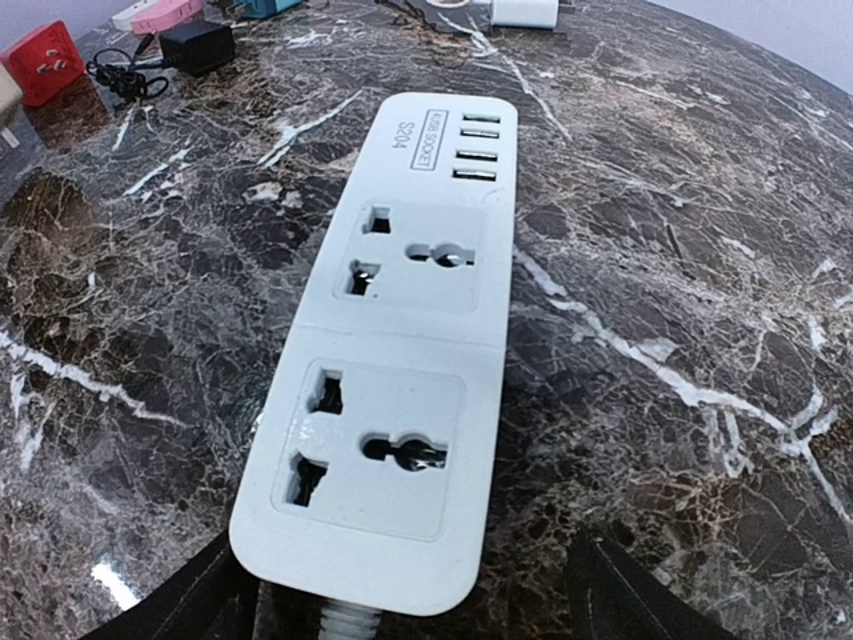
Operator: hmm, the white power strip socket at <360, 510>... left of my hand or right?
Robot: Left
Operator: In this picture, the red cube adapter is left of the gripper or right?
Robot: Left
Operator: wrist cam: the red cube adapter above or below the jaws' center line, how far
Robot: Up: 16.7cm
Operator: Advance the TCP 15cm along its approach direction: would it remain short of the red cube adapter?
Robot: Yes
Operator: Based on the wrist camera, what up or down move of the end effector aligns it with the white power strip socket at <360, 510>?
Robot: Up: 2.2cm
